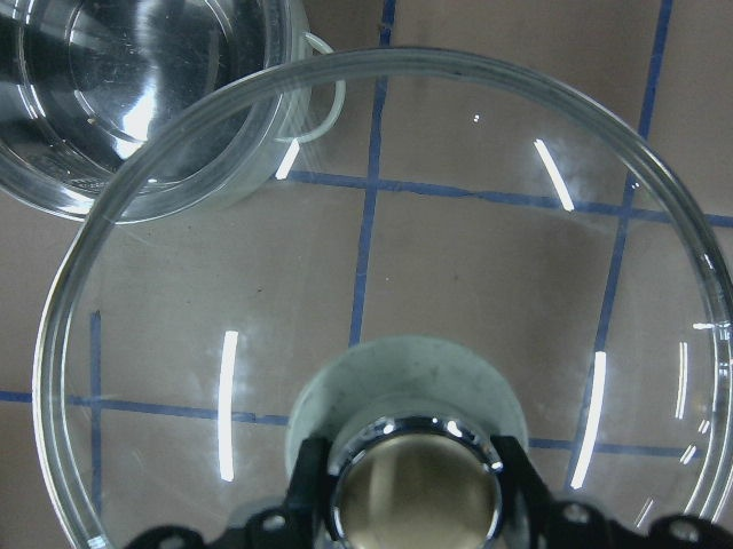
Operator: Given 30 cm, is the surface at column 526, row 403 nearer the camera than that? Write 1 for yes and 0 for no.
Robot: 0
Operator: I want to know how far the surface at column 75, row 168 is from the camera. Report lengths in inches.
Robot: 15.2
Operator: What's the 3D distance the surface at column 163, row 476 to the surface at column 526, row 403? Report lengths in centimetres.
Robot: 35.9
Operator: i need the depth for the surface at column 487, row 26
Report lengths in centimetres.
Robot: 45.3
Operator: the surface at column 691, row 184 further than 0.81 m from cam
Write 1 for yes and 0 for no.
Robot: 0
